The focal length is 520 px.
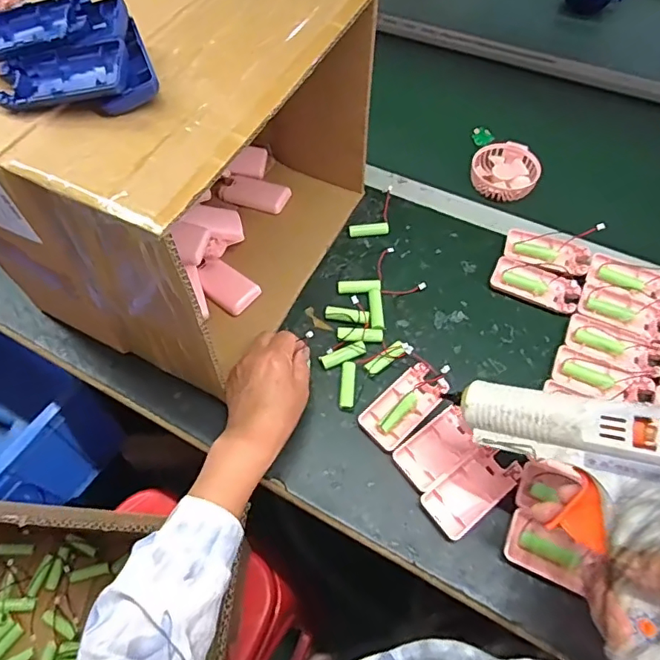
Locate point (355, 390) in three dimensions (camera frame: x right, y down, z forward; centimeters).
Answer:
(2.6, 6.1, 54.1)

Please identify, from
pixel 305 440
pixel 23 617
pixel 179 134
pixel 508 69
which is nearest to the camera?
pixel 179 134

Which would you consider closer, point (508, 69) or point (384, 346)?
point (384, 346)

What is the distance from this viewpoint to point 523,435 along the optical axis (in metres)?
0.394

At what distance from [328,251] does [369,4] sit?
0.279 m

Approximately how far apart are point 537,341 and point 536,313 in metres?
0.035

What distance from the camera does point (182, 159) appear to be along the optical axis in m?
0.339

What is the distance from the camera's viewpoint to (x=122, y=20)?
1.185 feet

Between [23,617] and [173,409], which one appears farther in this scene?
[23,617]

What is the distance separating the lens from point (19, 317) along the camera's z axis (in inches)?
23.38

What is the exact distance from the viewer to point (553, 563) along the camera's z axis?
0.461m

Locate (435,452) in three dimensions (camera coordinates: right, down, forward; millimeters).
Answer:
(101, 116, 509)

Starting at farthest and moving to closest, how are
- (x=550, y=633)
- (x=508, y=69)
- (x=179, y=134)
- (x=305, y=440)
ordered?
1. (x=508, y=69)
2. (x=305, y=440)
3. (x=550, y=633)
4. (x=179, y=134)

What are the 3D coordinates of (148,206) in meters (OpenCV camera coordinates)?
(-0.115, -0.079, 0.320)

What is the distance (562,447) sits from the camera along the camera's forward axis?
37.8 cm

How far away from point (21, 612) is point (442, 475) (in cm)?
55.2

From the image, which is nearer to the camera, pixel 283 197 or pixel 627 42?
pixel 283 197

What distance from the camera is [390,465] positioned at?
1.649ft

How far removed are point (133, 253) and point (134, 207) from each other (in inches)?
1.74

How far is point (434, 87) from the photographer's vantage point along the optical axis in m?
1.039

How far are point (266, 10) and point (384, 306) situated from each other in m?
0.321

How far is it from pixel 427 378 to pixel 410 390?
0.023 metres

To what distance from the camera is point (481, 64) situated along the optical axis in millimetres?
943
